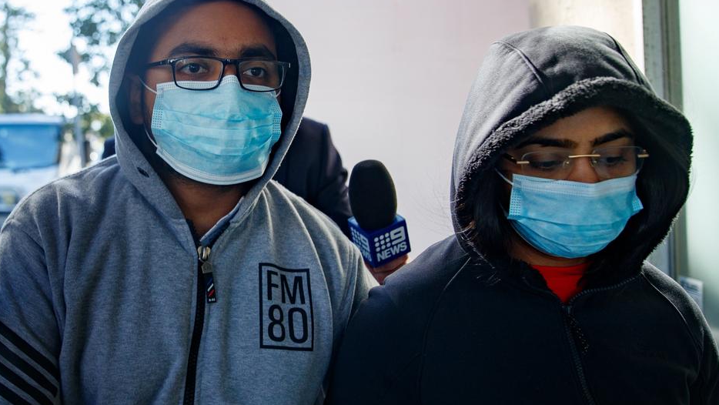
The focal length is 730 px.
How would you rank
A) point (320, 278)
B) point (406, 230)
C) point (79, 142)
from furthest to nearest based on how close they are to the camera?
point (79, 142)
point (406, 230)
point (320, 278)

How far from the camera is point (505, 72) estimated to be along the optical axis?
5.77 ft

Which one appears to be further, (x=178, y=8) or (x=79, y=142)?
(x=79, y=142)

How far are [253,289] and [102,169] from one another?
1.70 feet

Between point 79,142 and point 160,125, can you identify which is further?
point 79,142

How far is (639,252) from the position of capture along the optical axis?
185 cm

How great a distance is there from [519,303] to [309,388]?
1.78 feet

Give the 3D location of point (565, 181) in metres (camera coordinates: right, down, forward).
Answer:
(0.49, -0.05, 1.77)

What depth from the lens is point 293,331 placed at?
5.82 ft

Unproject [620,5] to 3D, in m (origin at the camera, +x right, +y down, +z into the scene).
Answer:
(1.15, -0.87, 3.34)

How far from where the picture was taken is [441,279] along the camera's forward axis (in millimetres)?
1770

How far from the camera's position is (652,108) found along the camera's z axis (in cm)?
172

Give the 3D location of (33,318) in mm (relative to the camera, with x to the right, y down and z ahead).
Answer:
(-720, 256, 1572)

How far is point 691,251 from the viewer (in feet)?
10.4

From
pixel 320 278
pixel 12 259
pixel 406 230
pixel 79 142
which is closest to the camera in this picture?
pixel 12 259

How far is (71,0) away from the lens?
38.9 ft

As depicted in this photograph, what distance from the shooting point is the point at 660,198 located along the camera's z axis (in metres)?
1.90

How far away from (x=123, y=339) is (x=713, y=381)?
4.60ft

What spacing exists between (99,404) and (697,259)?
251 centimetres

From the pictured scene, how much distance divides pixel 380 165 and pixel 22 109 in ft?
178

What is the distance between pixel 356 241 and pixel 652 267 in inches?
32.7

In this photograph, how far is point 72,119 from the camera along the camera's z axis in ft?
47.5

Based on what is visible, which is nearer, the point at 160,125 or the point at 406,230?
the point at 160,125
